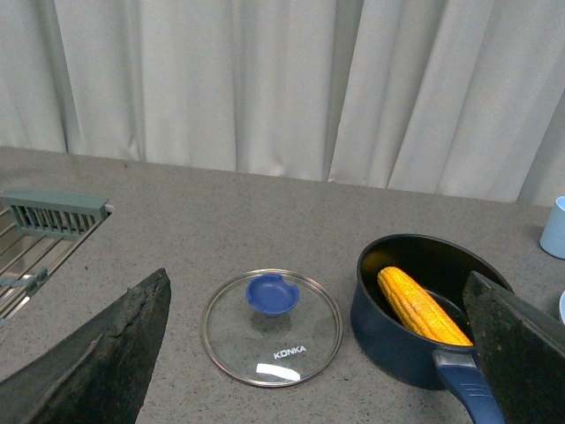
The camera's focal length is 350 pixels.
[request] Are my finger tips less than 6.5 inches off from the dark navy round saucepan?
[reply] no
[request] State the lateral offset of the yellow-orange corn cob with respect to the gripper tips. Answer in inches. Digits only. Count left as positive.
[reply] -5.4
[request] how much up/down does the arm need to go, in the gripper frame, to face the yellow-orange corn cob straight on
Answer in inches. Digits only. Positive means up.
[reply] -8.2
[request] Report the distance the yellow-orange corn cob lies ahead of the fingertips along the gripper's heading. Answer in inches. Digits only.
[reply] 7.6
